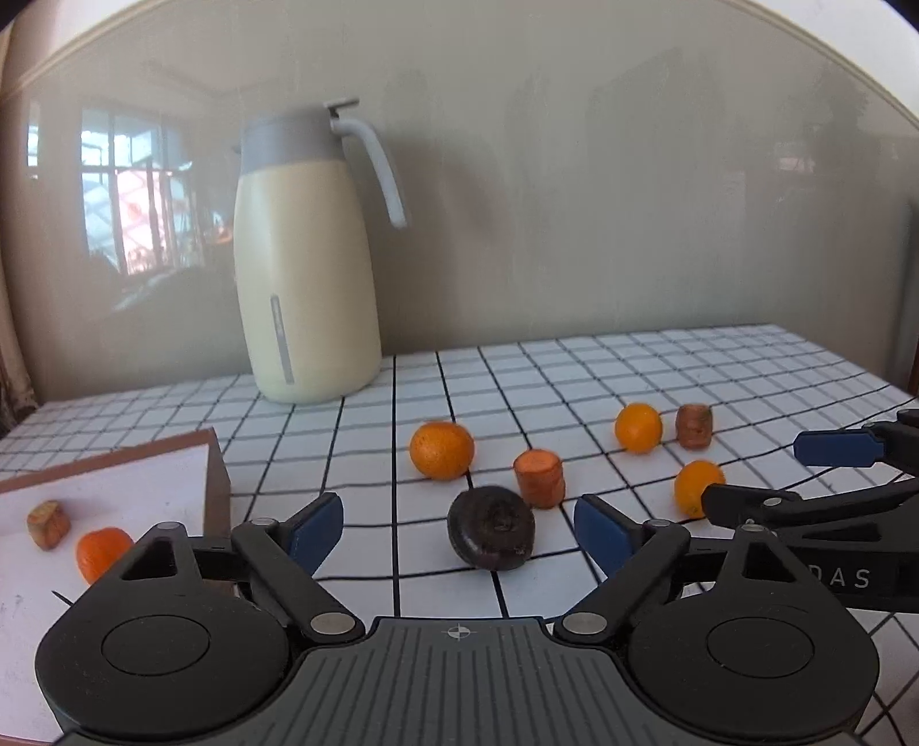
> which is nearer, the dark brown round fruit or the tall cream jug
the dark brown round fruit
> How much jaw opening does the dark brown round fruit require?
approximately 4.2cm
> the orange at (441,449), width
approximately 4.0cm
